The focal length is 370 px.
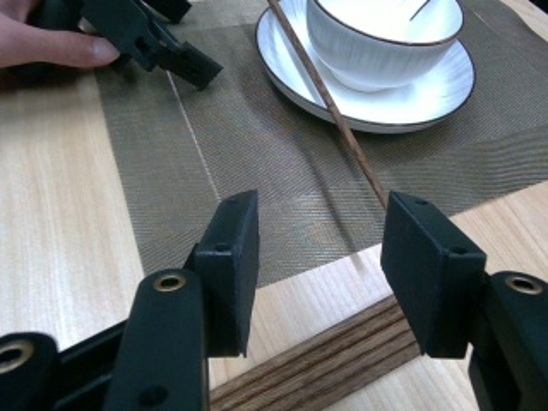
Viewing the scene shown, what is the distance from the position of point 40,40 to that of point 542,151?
37.8 centimetres

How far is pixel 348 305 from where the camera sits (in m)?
0.212

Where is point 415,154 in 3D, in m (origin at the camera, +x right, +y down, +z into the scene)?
(0.109, -0.039, 0.282)

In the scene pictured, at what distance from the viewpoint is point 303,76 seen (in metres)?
0.299

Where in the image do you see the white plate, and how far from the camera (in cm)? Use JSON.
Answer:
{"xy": [439, 89], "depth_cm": 30.8}

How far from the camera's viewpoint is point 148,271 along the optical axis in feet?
0.697

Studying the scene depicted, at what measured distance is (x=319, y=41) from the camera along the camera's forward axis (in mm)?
265

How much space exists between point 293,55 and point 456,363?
253mm

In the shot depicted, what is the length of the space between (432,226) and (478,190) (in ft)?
0.717

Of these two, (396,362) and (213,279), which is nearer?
(213,279)

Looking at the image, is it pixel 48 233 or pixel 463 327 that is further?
pixel 48 233

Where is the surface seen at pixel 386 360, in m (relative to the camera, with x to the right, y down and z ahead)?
(0.059, 0.081, 0.193)

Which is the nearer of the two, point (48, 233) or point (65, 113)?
point (48, 233)

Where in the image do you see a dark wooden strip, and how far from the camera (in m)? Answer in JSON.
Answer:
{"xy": [326, 363], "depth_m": 0.189}

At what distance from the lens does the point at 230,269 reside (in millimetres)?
75

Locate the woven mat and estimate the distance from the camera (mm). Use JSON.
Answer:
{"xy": [266, 163], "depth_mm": 264}

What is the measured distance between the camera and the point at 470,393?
19.1 cm

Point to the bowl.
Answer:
[386,38]

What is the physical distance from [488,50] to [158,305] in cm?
43.2

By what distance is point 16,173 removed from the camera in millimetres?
241

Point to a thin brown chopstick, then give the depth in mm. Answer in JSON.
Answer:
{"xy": [334, 112], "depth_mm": 253}

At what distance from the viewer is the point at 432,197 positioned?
0.261m
